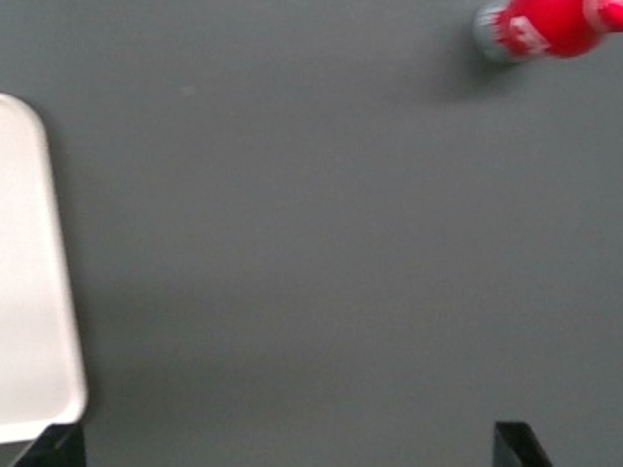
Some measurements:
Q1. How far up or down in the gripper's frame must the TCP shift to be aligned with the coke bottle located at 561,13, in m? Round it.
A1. up: 0.13

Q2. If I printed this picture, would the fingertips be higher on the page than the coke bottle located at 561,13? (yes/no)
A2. no

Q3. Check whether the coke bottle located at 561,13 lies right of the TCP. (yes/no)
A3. yes

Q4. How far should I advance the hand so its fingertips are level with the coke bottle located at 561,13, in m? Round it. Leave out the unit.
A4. 0.27

